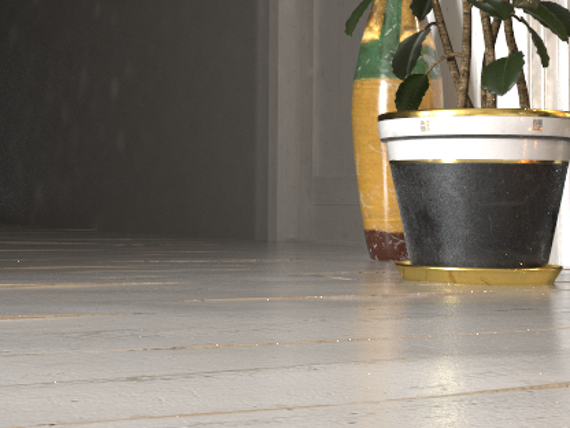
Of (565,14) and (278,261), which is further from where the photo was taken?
(278,261)

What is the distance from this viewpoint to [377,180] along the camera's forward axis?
280 cm

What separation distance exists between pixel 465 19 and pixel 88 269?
852 millimetres

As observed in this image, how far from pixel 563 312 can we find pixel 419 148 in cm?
59

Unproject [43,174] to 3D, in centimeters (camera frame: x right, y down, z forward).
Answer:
(-123, -20, 609)

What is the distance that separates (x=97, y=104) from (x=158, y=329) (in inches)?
171

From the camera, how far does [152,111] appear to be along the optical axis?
16.5ft

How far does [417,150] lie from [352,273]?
0.35 m

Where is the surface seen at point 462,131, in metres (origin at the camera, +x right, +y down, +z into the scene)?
(0.30, -0.14, 2.06)

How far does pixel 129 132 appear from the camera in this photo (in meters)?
5.21

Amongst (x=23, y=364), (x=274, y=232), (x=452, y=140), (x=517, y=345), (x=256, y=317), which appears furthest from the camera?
(x=274, y=232)

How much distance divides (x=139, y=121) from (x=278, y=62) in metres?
1.06

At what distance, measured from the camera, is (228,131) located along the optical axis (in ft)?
14.7

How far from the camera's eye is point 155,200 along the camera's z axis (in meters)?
4.99

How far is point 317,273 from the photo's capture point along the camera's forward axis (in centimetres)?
234

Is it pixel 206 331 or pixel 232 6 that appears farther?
pixel 232 6

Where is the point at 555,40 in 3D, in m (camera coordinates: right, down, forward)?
(0.62, -0.40, 2.85)

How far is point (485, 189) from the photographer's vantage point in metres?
2.08

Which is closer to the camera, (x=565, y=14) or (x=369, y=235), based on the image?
(x=565, y=14)

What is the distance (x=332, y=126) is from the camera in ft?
13.5

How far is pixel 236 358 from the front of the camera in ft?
3.44

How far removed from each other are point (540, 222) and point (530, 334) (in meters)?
0.84

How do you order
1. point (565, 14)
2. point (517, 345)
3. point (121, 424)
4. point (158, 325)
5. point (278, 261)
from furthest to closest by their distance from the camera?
1. point (278, 261)
2. point (565, 14)
3. point (158, 325)
4. point (517, 345)
5. point (121, 424)
